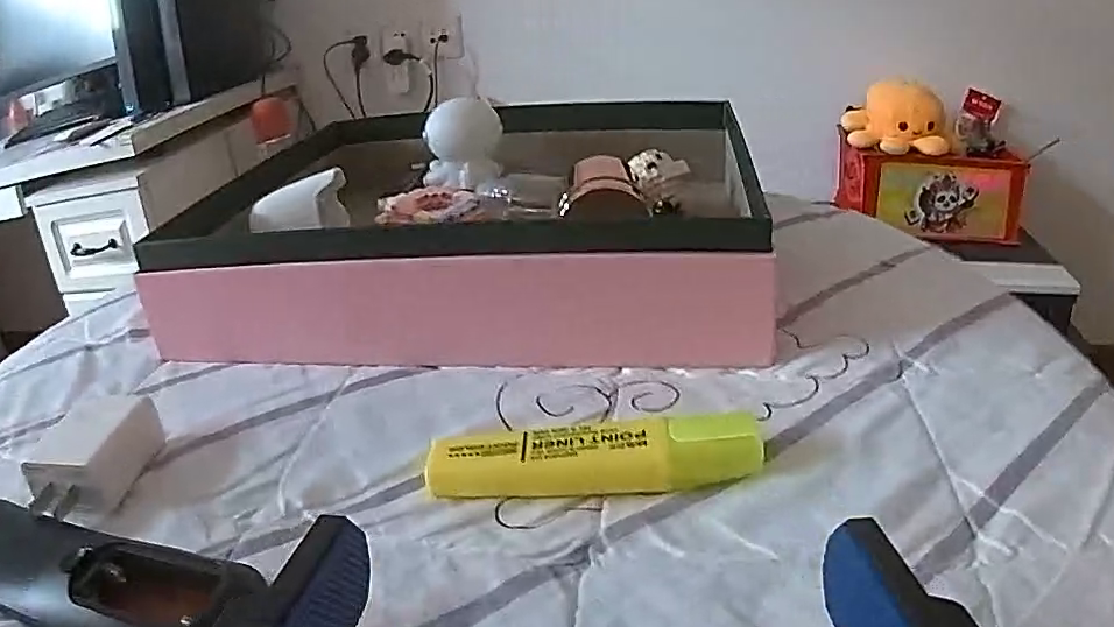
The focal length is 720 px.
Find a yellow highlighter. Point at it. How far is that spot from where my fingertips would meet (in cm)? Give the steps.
Where the fingertips would meet: at (597, 541), depth ≈ 12.9 cm
Yellow highlighter: at (654, 456), depth ≈ 20.7 cm
Forward = object depth − fingertip depth = 20.7 − 12.9 = 7.8 cm
Right of the fingertips ≈ 1.7 cm
Down from the fingertips ≈ -0.4 cm
Distance = √(forward² + right² + down²) = √(7.8² + 1.7² + (-0.4)²) = 8.0 cm
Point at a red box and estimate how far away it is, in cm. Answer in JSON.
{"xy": [945, 197], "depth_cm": 112.0}
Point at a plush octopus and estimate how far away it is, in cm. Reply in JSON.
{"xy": [900, 119], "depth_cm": 108.5}
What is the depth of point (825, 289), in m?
0.319
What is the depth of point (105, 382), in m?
0.283
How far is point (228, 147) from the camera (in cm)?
113.7
